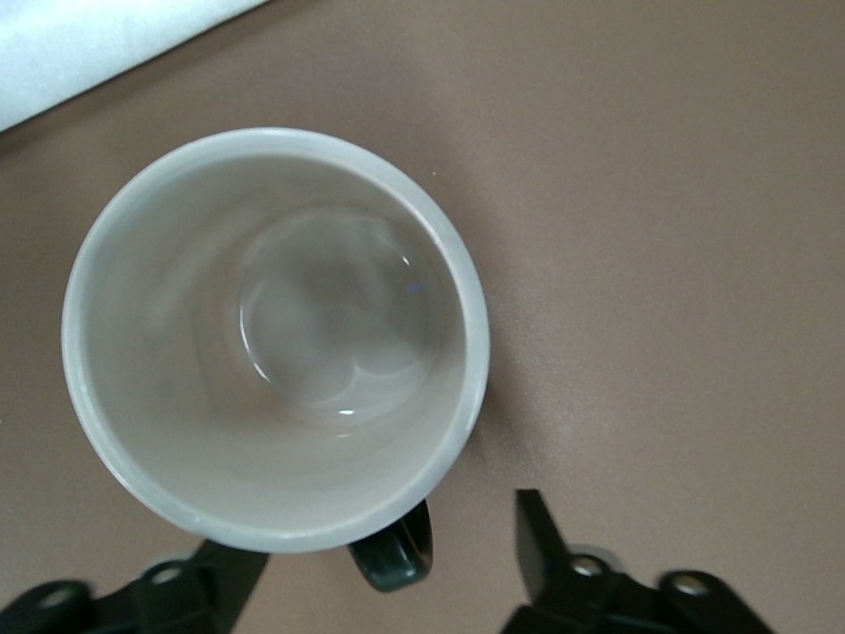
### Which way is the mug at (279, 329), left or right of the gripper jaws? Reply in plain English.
The side of the gripper that the mug at (279, 329) is on is the left.

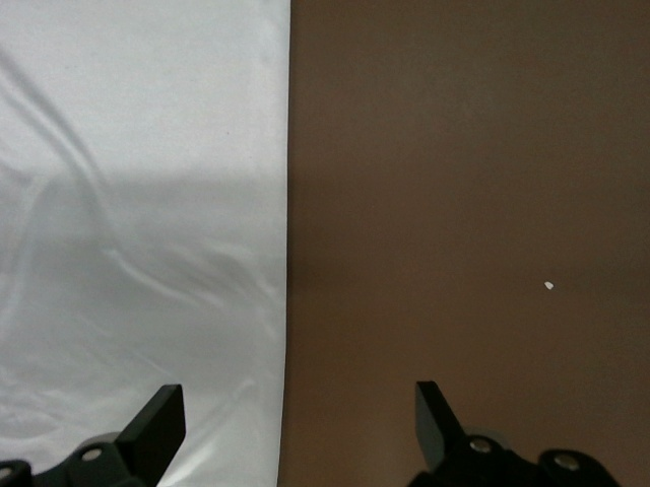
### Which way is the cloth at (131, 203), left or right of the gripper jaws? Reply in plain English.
The side of the gripper that the cloth at (131, 203) is on is the left.

